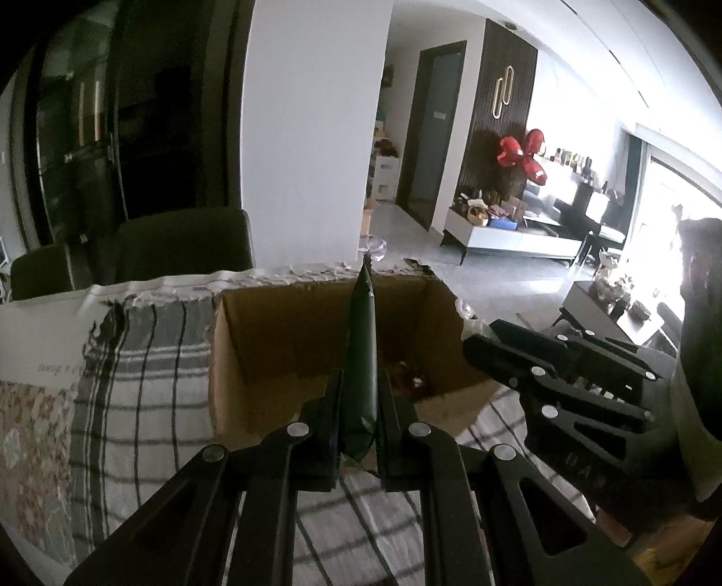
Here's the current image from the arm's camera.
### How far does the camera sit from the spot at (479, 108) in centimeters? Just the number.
171.5

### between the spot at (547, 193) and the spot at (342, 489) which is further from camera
spot at (547, 193)

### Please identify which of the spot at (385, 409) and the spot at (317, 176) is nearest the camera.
spot at (385, 409)

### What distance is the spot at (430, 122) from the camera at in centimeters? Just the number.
247.8

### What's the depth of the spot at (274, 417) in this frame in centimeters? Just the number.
29.3

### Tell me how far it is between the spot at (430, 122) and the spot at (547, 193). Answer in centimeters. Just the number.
151.5

